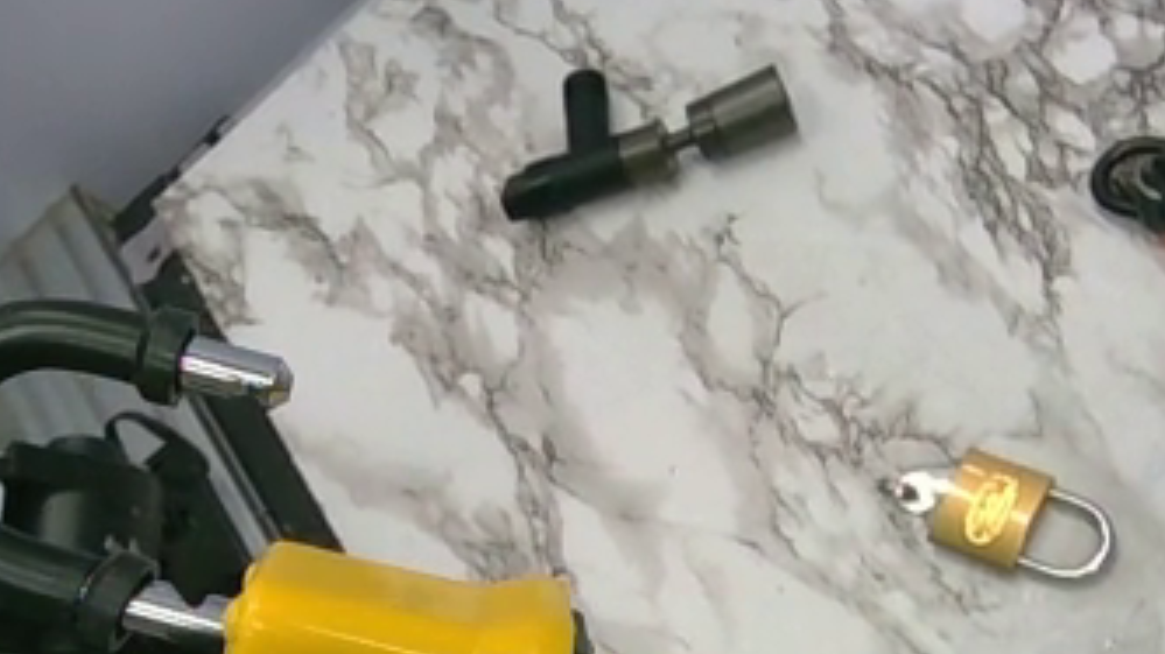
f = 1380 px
[request] longest dimension the brass padlock
Answer in centimetres.
[reply] 7.6 cm
[request] is the brass padlock over 8 cm wide
Answer yes or no.
[reply] no
[request] In this picture, how far from the camera is the brass padlock in centimetres?
[reply] 47.6 cm
